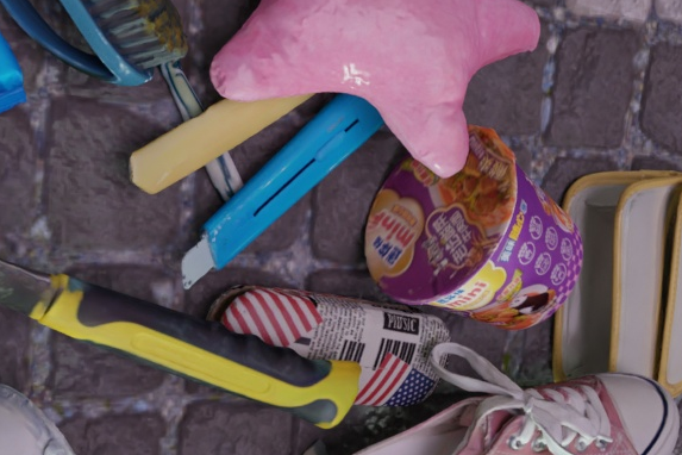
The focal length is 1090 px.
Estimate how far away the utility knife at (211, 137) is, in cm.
59.8
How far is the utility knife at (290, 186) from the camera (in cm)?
62.3
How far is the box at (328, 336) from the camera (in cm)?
66.2
